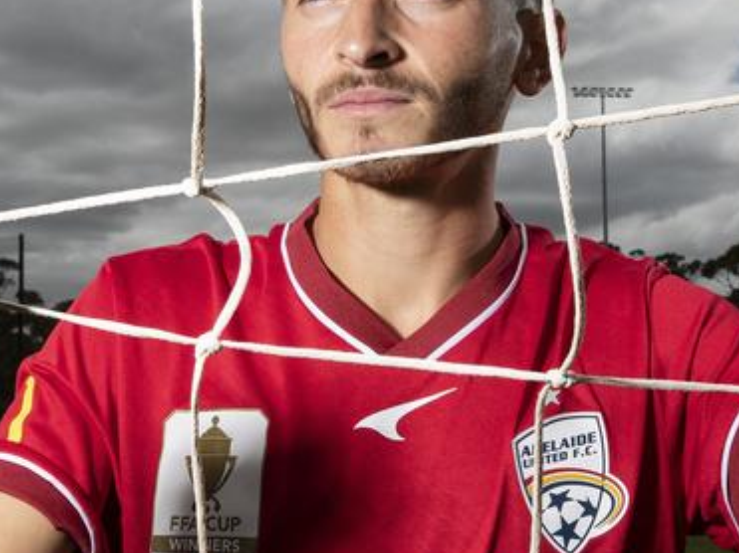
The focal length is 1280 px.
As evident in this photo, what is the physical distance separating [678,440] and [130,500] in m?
0.66

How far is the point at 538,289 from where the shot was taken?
165 cm

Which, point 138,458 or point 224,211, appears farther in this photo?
point 138,458

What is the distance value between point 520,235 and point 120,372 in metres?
0.57

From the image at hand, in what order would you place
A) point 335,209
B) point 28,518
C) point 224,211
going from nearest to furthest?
point 224,211, point 28,518, point 335,209

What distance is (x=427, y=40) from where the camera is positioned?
153 cm

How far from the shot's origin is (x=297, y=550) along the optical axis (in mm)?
1461

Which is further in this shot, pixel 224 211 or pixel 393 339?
pixel 393 339

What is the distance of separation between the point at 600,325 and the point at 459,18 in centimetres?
42

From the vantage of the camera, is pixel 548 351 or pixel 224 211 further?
pixel 548 351

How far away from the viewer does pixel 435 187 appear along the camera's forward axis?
1631mm

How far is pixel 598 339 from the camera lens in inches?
62.3

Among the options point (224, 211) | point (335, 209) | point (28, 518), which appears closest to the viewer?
point (224, 211)

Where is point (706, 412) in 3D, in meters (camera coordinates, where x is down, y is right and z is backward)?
(0.16, 0.40, -1.53)

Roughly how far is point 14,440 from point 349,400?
1.27 ft

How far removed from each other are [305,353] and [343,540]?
18.4 inches

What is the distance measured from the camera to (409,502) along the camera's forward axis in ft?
4.82

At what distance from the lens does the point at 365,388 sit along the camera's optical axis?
4.98ft

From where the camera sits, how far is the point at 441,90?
1.53 metres

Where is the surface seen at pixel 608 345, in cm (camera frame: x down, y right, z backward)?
(8, 29, -158)

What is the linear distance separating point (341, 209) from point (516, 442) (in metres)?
0.39

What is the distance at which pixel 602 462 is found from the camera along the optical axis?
59.7 inches

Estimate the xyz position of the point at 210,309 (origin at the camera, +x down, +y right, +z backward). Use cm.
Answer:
(4, -20, -160)
